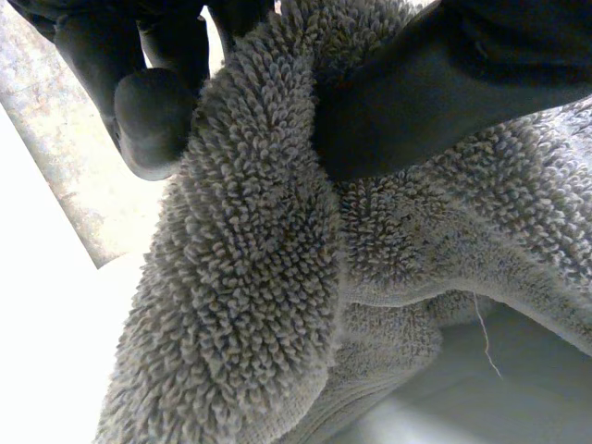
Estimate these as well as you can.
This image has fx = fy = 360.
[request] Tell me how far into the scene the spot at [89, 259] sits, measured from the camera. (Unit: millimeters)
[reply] Approx. 660 millimeters.
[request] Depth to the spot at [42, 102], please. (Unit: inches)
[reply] Approx. 23.3 inches.
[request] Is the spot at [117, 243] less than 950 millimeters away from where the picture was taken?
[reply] Yes.
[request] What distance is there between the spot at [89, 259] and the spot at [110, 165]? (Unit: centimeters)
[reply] Approx. 17.8 centimeters.
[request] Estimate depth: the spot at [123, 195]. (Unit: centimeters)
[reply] Approx. 65.8 centimeters.
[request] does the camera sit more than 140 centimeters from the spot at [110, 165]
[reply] No.
